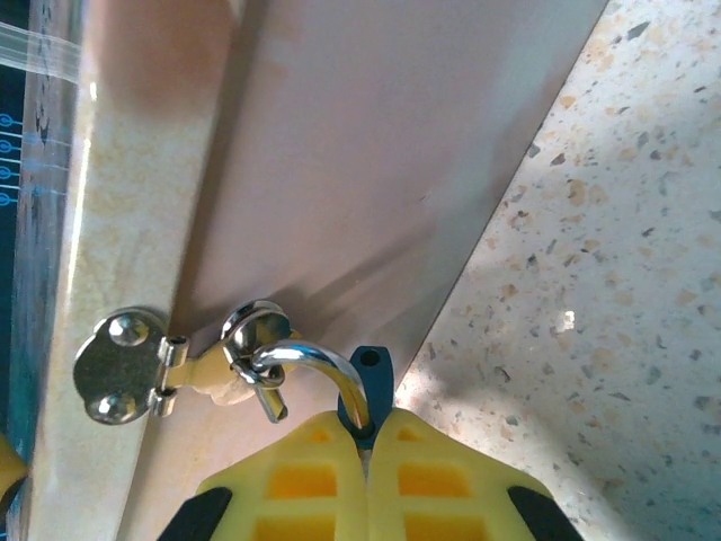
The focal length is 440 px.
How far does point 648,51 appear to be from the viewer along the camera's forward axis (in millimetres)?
82

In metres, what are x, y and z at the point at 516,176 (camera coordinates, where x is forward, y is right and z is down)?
(0.102, 0.036, -0.023)

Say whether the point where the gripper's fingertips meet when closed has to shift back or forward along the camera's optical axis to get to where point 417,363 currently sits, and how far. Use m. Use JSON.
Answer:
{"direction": "forward", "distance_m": 0.030}

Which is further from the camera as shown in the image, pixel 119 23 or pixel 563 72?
pixel 563 72

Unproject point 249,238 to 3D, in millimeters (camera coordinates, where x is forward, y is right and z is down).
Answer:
(68, -17, -6)

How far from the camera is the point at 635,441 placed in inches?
3.19

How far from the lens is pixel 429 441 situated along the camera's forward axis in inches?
3.06

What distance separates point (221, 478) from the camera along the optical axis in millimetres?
67

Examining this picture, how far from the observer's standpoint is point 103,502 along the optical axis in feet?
0.28

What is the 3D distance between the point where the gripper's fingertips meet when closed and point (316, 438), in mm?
17

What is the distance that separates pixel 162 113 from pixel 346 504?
0.183 feet

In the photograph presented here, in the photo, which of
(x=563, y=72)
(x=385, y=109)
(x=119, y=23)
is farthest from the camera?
(x=563, y=72)

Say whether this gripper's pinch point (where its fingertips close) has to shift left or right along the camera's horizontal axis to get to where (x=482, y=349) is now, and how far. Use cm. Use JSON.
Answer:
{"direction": "right", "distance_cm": 2.8}

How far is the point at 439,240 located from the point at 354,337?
2.8 cm

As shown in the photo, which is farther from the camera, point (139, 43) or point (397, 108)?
point (397, 108)

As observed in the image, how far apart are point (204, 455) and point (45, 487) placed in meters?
0.03

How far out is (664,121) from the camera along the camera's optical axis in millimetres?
80

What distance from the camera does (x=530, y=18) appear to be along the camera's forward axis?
0.253ft

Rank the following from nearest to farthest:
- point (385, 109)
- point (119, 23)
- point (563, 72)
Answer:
point (119, 23) < point (385, 109) < point (563, 72)

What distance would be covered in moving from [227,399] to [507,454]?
6.4cm

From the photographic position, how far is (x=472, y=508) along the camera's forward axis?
59 mm

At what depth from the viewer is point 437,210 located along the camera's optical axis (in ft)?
0.29

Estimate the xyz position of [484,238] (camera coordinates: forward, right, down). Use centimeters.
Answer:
(10.8, 3.0, -0.9)

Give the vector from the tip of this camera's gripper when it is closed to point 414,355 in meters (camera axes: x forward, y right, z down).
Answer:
(0.031, 0.013, -0.012)

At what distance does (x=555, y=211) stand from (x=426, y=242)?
0.095 ft

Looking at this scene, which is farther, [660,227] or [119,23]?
[660,227]

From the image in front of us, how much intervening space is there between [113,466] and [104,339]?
0.105 ft
